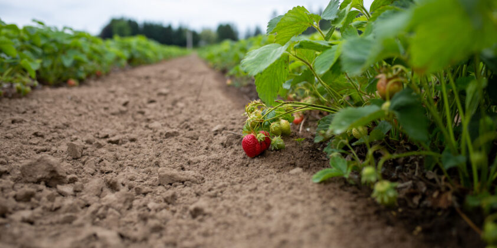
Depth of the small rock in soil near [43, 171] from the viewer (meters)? 0.417 m
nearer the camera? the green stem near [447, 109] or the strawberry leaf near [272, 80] the green stem
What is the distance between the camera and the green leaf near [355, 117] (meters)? 0.308 m
